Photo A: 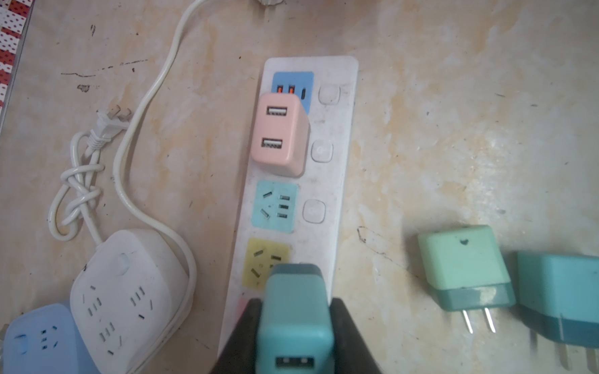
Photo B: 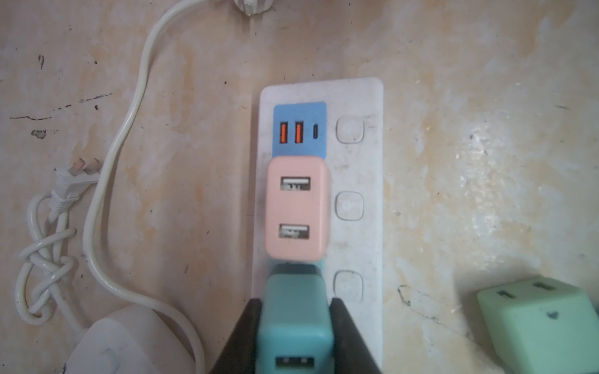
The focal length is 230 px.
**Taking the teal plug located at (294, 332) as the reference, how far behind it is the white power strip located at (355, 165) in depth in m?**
0.060 m

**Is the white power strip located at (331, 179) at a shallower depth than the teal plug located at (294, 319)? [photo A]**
no

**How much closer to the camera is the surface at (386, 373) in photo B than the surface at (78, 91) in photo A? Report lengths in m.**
0.134 m

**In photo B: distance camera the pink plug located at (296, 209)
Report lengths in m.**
0.091 m

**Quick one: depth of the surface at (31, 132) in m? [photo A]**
0.298 m

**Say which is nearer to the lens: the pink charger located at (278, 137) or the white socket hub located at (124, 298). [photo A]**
the pink charger

